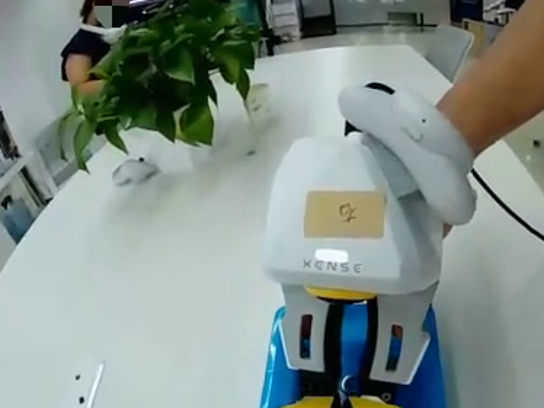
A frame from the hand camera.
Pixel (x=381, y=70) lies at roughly 929 millimeters from the camera.
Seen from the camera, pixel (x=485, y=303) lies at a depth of 227 millimeters.
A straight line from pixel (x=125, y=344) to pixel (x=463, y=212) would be 356 millimeters long.
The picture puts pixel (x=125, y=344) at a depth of 302 millimeters.
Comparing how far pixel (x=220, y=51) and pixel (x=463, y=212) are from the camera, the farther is pixel (x=220, y=51).
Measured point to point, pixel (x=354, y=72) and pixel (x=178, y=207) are 768 millimeters apart.
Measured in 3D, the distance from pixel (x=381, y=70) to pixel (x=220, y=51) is 682 millimeters.
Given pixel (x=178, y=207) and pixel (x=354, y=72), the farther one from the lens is pixel (x=354, y=72).
